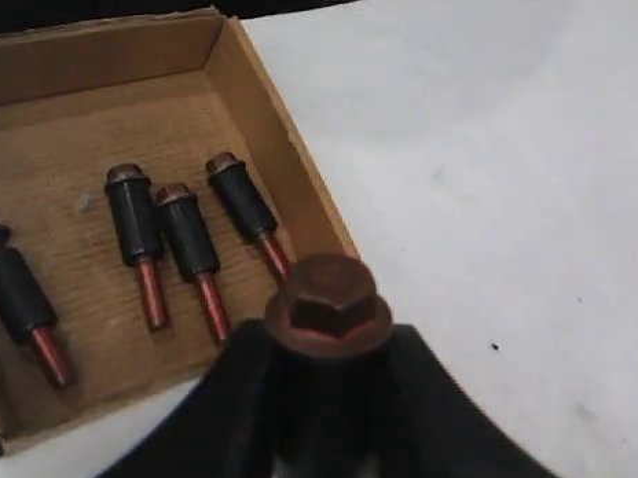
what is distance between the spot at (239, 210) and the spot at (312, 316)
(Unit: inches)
8.3 inches

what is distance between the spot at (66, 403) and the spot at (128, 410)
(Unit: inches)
0.9 inches

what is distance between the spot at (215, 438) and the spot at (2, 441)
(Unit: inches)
7.6 inches

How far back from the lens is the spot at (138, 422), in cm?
27.7 centimeters

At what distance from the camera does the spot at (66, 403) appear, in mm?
270 millimeters

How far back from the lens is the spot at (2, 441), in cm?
24.1 centimeters

